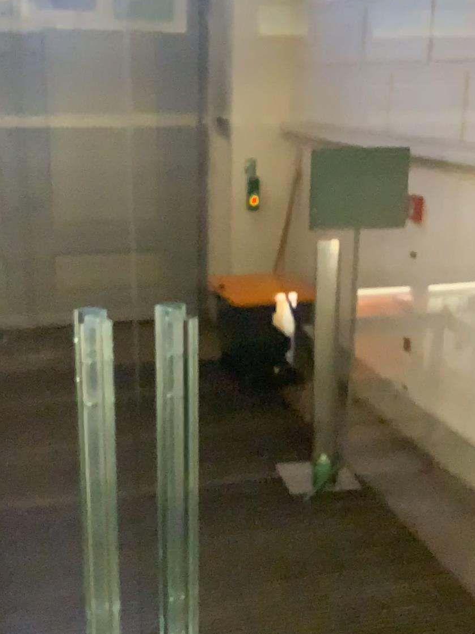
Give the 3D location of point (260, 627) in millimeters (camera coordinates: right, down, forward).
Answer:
(93, 1267, 3692)

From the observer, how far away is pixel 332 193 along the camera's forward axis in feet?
15.3

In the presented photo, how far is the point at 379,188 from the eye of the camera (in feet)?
15.1

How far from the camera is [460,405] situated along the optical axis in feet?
16.0

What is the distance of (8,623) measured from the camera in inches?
145

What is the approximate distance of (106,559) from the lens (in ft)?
8.74

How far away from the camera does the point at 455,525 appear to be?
453 centimetres

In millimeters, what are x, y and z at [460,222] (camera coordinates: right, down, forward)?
(1166, -491, 4833)

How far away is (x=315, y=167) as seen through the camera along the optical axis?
473 cm

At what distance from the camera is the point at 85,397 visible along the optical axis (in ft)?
8.53

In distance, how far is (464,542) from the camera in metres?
4.35
